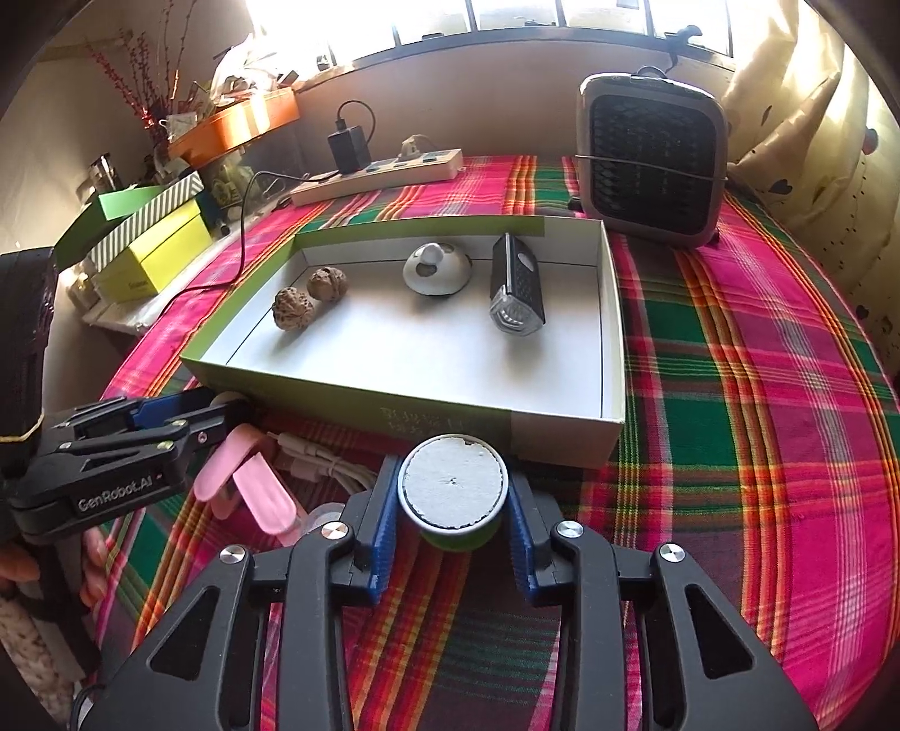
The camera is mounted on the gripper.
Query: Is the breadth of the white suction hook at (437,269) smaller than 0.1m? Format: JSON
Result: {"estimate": true}
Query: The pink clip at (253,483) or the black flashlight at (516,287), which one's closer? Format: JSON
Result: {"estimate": "pink clip"}
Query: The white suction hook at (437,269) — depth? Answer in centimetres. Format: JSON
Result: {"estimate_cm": 20.2}
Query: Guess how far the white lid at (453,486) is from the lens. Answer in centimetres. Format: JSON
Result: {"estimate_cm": 10.0}
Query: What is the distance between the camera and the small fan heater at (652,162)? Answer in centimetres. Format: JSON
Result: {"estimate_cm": 17.4}
